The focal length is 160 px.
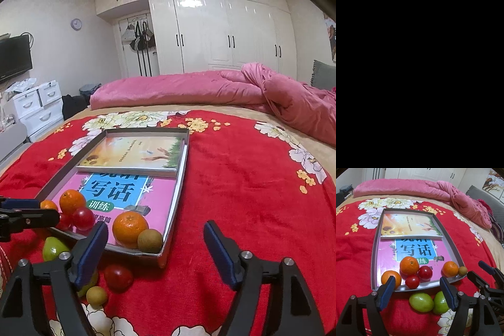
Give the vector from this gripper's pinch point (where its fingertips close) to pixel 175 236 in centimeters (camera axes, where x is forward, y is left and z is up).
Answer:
(4.8, -1.8, -3.2)

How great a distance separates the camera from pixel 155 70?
9.342 ft

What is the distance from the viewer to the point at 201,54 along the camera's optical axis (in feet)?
6.57

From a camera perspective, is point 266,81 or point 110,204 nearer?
point 110,204

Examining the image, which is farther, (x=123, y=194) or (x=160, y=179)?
(x=160, y=179)

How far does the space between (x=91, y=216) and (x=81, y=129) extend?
16.74 inches

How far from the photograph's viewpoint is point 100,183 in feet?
0.85

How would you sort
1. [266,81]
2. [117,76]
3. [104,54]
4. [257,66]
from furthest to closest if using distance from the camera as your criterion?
[117,76], [104,54], [257,66], [266,81]

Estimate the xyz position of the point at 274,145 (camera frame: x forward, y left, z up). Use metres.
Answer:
(0.307, -0.247, 0.057)

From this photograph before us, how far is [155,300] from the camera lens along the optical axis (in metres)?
0.11

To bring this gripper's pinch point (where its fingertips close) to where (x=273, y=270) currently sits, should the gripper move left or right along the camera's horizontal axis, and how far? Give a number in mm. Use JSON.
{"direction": "right", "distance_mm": 65}

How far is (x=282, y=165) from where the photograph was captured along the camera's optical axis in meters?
0.25

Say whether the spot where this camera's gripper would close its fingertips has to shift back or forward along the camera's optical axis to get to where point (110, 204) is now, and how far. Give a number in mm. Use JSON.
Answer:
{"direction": "forward", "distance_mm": 93}

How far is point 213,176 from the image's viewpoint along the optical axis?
0.827 ft

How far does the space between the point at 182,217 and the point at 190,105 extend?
58.6 cm

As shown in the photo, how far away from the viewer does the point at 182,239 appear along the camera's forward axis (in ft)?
0.55

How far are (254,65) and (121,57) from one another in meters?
3.13

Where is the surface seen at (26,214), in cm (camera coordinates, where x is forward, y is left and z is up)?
(9.5, 12.7, -3.9)

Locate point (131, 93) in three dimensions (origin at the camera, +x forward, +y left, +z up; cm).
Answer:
(72.6, 17.7, 37.7)

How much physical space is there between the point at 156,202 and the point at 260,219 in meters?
0.15

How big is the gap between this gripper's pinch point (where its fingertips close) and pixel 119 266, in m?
0.07

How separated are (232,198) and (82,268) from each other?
0.664 ft

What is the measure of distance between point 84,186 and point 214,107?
59.8cm

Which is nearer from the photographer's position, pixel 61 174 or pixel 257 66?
pixel 61 174

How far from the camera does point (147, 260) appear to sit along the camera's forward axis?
0.13 metres

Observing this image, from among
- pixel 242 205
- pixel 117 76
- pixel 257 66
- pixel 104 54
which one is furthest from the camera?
pixel 117 76

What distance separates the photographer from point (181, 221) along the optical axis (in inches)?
7.49
